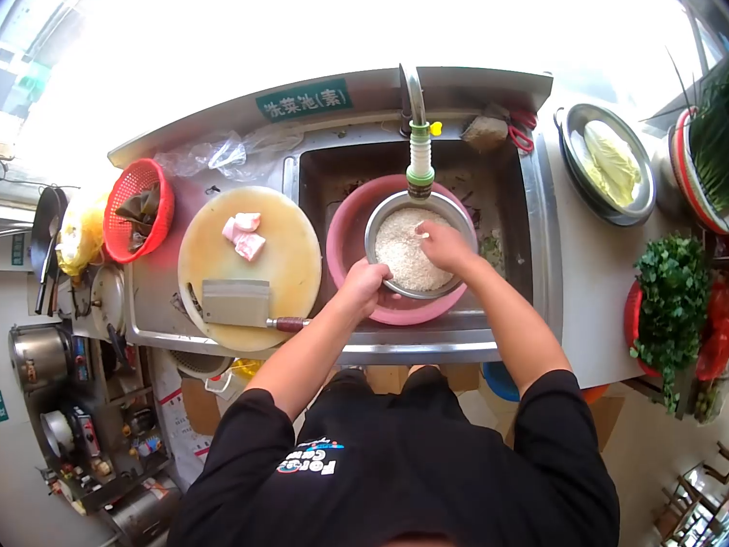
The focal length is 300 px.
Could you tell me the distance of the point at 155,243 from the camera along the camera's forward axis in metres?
0.614

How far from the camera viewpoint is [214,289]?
24.45 inches

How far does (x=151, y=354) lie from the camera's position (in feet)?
5.055

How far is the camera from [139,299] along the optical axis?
0.691 m

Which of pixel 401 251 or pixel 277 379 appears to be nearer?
pixel 277 379

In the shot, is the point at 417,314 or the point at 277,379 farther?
the point at 417,314

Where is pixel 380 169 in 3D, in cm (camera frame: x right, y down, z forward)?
(5.9, -38.1, 104.7)

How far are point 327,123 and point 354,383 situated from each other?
636 millimetres

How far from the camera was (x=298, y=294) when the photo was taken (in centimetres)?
61.0

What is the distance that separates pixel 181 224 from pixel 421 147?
65.5cm

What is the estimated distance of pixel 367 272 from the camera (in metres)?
0.467

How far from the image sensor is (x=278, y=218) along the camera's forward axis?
60.6 cm

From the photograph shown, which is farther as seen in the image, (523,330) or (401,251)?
(401,251)

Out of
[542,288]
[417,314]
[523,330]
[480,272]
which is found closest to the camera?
[523,330]

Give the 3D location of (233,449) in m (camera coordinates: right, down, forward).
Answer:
(-0.144, 0.194, 0.265)

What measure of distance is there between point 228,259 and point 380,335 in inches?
15.09

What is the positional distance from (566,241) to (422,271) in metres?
0.342

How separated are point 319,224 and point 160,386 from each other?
5.540 ft

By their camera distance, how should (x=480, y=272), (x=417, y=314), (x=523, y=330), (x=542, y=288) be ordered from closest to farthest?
(x=523, y=330) < (x=480, y=272) < (x=542, y=288) < (x=417, y=314)

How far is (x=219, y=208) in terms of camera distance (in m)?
0.621

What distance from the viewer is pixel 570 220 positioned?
21.35 inches

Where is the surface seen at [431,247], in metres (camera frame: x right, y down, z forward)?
(0.110, -0.042, 0.476)

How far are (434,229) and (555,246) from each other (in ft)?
0.983
